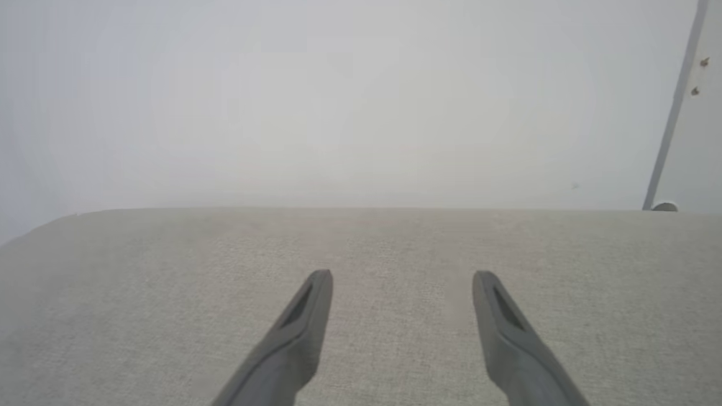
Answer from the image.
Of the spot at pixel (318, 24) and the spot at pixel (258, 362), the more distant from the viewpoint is the spot at pixel (318, 24).
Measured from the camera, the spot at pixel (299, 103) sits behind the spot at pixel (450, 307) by 30 centimetres.
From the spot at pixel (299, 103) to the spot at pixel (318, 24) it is 12 centimetres.
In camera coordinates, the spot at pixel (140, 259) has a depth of 41 centimetres.
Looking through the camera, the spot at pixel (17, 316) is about 35 centimetres away.
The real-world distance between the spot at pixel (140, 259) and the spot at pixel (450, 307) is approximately 35 centimetres.
